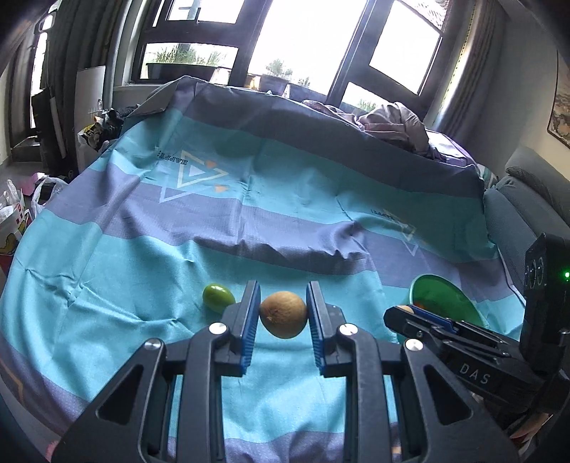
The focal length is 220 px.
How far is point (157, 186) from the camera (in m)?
0.392
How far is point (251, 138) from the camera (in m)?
0.546
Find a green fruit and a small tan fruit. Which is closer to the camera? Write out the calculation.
Green fruit: pixel (216, 296), depth ≈ 23.6 cm
Small tan fruit: pixel (284, 311), depth ≈ 10.5 cm
Comparison: 10.5 < 23.6
Answer: small tan fruit
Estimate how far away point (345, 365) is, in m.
0.064
